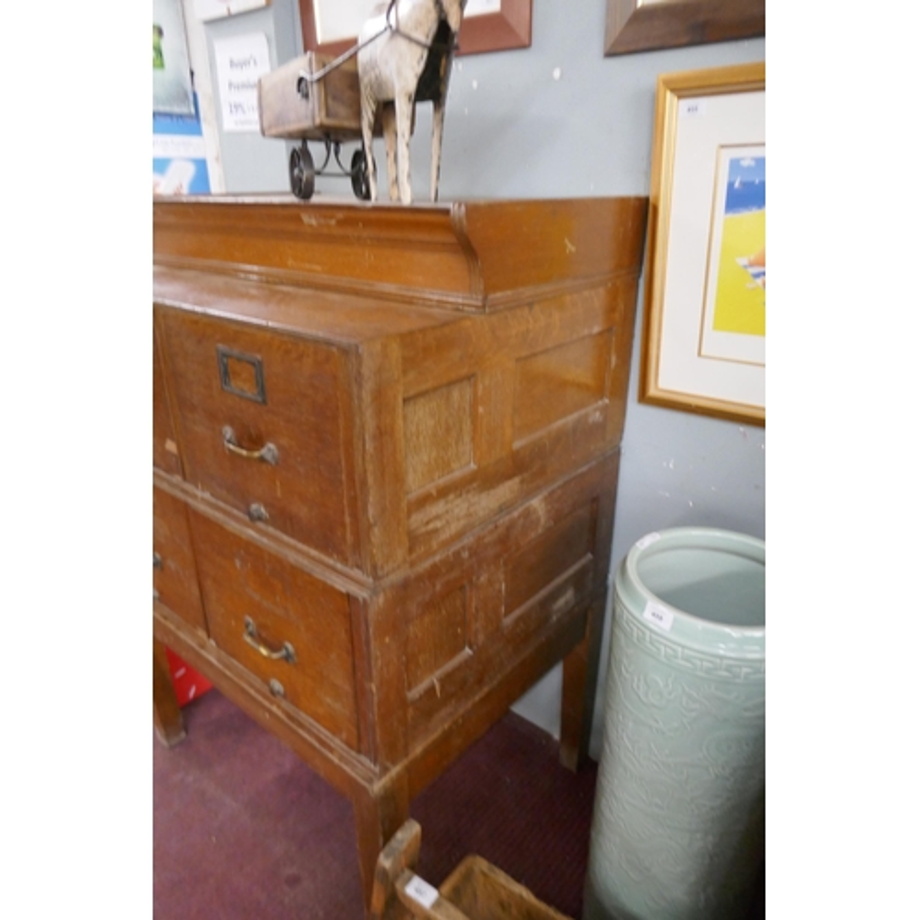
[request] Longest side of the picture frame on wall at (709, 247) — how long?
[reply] Maybe 0.62 m.
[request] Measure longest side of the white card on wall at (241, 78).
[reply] Somewhere around 0.25 m.
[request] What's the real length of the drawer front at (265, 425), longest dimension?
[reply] It measures roughly 0.49 m.
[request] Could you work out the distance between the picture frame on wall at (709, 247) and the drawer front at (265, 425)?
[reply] About 0.86 m, straight-line.
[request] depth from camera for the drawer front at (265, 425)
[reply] Roughly 1.46 m from the viewpoint.
